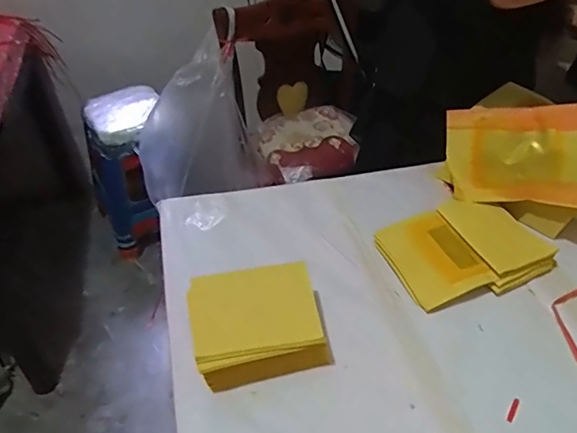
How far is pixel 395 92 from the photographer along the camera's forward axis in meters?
1.097

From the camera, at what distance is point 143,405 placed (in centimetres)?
149.1

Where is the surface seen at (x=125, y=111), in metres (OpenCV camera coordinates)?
(-0.603, -0.390, 1.768)

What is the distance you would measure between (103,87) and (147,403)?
50.25 inches

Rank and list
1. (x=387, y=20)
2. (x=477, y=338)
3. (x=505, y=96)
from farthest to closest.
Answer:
(x=387, y=20)
(x=505, y=96)
(x=477, y=338)

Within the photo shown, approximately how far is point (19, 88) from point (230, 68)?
89.9 centimetres

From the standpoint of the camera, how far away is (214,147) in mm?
1454

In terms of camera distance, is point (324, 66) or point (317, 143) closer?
point (317, 143)

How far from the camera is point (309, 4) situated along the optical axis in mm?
1440

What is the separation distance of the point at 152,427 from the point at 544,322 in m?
1.201

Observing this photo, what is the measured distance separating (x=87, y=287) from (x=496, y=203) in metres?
1.630

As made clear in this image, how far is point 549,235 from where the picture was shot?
0.813 m

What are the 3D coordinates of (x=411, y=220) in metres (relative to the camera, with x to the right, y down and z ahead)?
(0.203, 0.007, 0.777)

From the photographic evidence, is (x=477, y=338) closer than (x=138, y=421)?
Yes

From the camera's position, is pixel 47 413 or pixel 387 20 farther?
pixel 47 413

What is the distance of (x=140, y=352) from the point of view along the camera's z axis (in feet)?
5.393

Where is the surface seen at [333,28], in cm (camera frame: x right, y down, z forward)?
(14.5, -60.4, 152.4)

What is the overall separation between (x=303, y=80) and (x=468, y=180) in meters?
0.868

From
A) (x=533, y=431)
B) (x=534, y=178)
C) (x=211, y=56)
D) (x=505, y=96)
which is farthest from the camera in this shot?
(x=211, y=56)

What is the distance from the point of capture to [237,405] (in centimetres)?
59.4

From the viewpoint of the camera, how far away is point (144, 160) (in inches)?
60.94

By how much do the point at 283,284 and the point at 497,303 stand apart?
33.1cm

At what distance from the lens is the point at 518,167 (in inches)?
29.99
